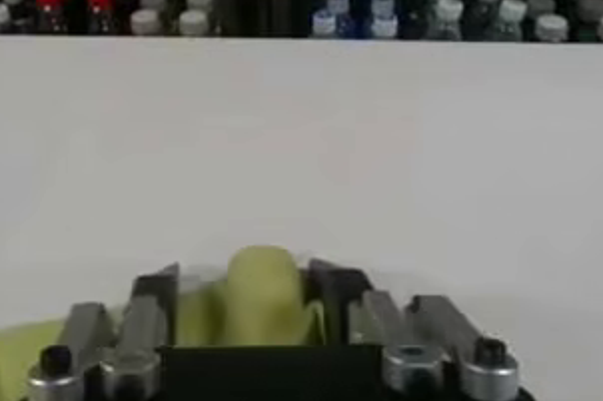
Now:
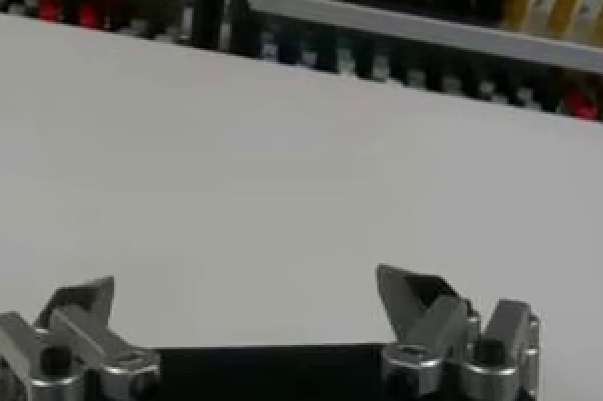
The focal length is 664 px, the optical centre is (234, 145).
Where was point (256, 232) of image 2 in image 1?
out of view
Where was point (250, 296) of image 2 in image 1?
out of view
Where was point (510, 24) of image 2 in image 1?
out of view
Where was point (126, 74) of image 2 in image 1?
[143, 124]
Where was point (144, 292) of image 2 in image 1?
out of view
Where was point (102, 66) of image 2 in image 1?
[99, 115]
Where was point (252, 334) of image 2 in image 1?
out of view
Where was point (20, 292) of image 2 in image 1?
out of view
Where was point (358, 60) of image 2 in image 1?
out of view
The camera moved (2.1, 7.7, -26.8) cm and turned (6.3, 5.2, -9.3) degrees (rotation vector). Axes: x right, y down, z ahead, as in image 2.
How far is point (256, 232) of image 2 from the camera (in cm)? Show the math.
In image 1: out of view, so can't triangulate
Depth ≈ 41.6 cm
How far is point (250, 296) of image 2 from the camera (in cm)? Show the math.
In image 1: out of view, so can't triangulate
Depth ≈ 36.6 cm
